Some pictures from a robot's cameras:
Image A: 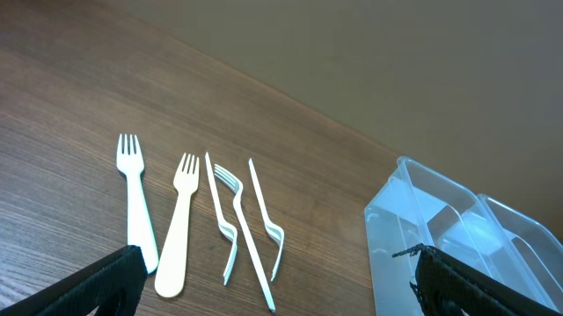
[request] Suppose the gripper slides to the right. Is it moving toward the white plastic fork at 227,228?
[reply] No.
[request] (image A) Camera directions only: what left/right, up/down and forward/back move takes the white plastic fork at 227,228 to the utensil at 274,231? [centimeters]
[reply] Right by 4.7 cm; down by 0.9 cm; forward by 2.5 cm.
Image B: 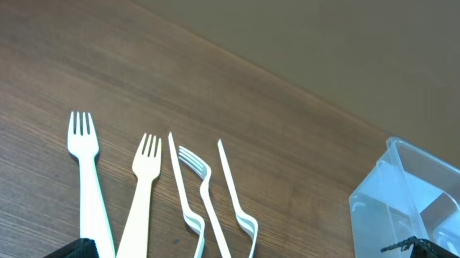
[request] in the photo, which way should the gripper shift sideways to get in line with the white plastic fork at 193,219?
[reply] Left.
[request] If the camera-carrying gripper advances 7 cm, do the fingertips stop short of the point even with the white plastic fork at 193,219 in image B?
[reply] Yes.
